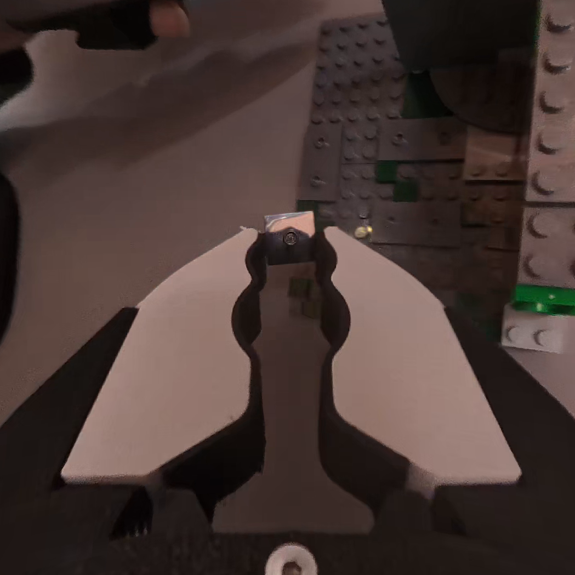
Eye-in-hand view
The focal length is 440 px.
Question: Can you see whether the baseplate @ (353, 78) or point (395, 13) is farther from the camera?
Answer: The farther one is the baseplate @ (353, 78).

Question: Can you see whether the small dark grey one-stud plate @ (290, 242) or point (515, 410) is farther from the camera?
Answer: The farther one is the small dark grey one-stud plate @ (290, 242).

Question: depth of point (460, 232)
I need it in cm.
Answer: That's 15.6 centimeters.

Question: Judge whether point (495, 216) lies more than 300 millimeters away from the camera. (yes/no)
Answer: No

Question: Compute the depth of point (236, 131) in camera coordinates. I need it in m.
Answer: It's roughly 0.205 meters from the lens.

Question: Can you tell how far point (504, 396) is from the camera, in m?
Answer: I'd say 0.076 meters.

